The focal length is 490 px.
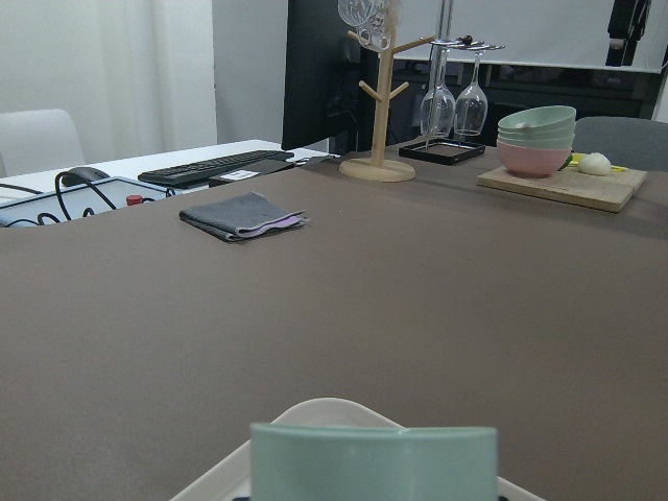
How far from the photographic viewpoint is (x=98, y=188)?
40.08 inches

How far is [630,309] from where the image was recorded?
467 mm

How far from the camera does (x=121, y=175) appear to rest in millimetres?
1198

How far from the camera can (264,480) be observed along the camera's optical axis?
0.196 meters

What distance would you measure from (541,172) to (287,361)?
27.45 inches

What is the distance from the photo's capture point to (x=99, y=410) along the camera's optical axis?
0.997 feet

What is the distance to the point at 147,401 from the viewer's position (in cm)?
31.4

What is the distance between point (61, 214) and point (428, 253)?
65.7 centimetres

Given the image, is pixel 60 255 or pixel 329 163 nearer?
pixel 60 255

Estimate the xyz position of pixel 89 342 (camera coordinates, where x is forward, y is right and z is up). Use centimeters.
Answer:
(37.2, -18.8, -6.9)

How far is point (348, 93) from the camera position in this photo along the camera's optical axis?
1.131m

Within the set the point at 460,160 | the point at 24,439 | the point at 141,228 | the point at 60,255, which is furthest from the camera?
the point at 460,160

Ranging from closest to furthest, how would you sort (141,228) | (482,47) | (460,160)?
(141,228)
(482,47)
(460,160)

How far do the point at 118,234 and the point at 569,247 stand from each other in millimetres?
557

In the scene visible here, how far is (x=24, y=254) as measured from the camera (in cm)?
51.8

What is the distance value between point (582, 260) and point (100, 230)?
58.3cm

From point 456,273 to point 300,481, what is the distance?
0.373 meters

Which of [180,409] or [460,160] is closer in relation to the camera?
[180,409]

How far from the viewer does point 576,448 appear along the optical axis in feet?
0.962

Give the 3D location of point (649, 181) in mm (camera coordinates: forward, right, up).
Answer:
(1001, 652, 150)

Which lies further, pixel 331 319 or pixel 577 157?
pixel 577 157

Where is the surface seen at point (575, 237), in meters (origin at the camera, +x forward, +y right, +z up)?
(0.651, 0.323, 0.021)

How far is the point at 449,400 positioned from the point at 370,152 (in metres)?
0.853
